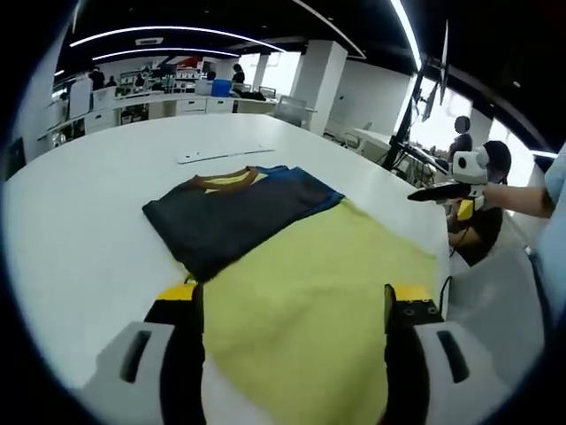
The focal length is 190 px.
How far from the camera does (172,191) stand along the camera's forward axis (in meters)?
0.257

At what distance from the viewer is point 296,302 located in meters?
0.179

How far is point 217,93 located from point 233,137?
2118 millimetres

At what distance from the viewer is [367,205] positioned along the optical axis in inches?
15.57

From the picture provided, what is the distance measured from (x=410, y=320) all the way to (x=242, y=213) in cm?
23.9

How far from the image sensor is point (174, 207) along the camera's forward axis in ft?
0.751

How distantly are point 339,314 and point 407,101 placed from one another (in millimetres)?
4944

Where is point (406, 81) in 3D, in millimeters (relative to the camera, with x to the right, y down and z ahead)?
(2798, -3093, 3096)

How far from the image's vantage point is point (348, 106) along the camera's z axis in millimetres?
4255

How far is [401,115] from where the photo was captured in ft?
11.563

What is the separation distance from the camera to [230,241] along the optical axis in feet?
0.703

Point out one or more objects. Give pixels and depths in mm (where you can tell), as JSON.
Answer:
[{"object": "yellow mat", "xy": [309, 300], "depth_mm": 184}, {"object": "garment", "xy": [234, 212], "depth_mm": 257}, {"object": "white bench", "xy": [88, 222]}]

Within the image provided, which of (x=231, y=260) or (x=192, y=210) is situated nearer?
(x=231, y=260)

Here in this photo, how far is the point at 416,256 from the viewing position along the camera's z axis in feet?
0.935

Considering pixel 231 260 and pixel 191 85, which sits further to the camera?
pixel 191 85

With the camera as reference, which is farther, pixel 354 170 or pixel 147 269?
pixel 354 170

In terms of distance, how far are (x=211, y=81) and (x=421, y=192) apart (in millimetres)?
2816

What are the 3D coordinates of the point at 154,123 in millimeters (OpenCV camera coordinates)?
(-590, -363, 578)
